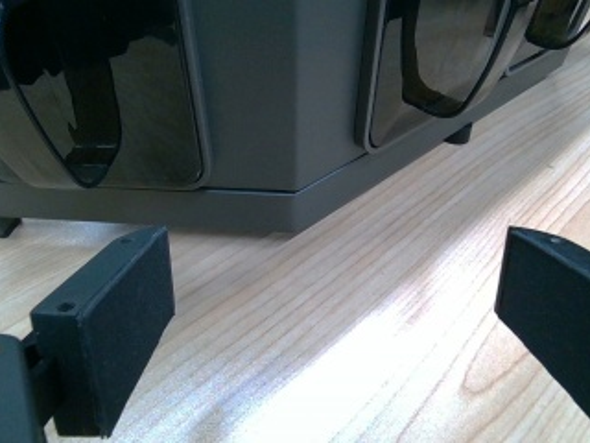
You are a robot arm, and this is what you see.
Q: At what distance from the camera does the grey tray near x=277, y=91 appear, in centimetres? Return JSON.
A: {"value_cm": 11.8}
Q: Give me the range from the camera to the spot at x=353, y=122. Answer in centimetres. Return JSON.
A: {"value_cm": 14.3}
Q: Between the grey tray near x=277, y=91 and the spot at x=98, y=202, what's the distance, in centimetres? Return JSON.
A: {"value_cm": 8.6}
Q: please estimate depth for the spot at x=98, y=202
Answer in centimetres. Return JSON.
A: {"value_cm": 15.5}
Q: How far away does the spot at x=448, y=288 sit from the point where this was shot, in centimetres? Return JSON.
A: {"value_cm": 15.0}
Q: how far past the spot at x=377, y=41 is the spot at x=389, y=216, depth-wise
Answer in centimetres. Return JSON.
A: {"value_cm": 5.6}
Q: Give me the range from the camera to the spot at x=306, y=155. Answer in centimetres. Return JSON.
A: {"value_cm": 13.4}
